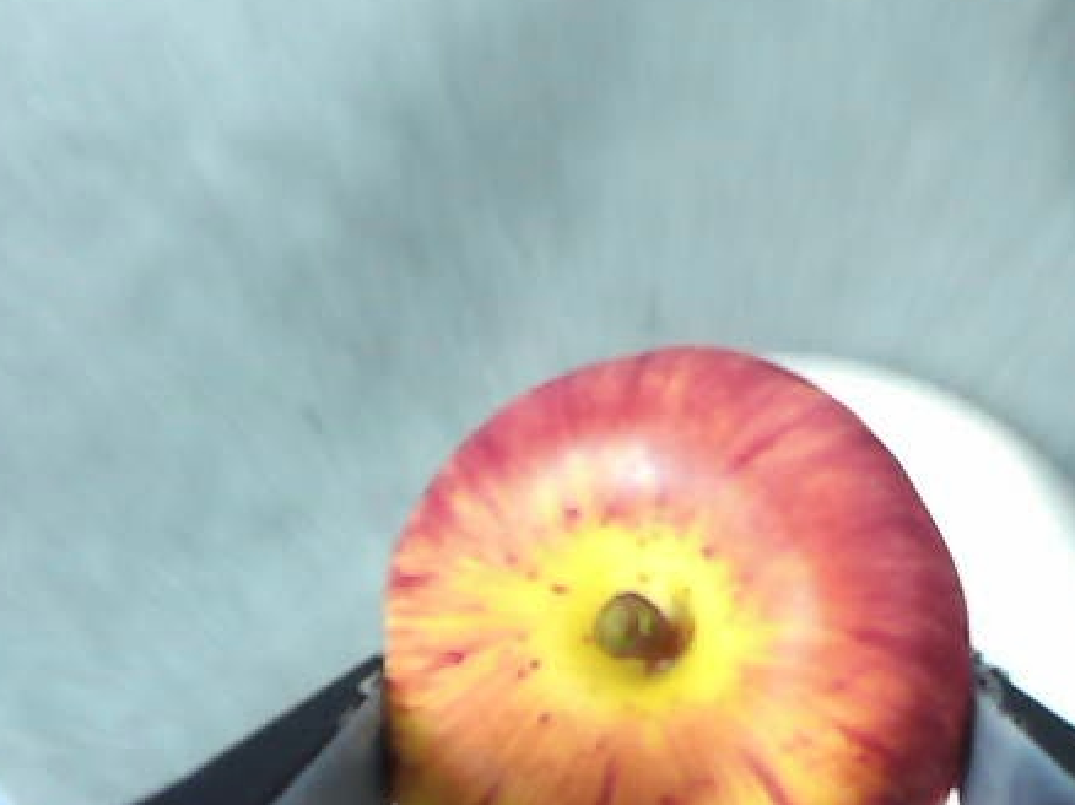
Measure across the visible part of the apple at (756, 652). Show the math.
True span ~ 6.2 cm
Endpoints: (387, 679), (967, 638)
Span in pixels = sqrt((967 - 387)**2 + (679 - 638)**2) = 581 px
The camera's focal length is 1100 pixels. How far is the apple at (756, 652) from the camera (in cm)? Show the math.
Distance from the camera = focal length * true span / span in pixels = 1100 * 6.2 / 581 = 11.7 cm
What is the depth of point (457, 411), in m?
0.358
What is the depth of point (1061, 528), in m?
0.297
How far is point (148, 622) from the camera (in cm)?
35.6
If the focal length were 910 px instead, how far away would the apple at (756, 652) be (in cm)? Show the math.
Distance from the camera = focal length * true span / span in pixels = 910 * 6.2 / 581 = 9.7 cm
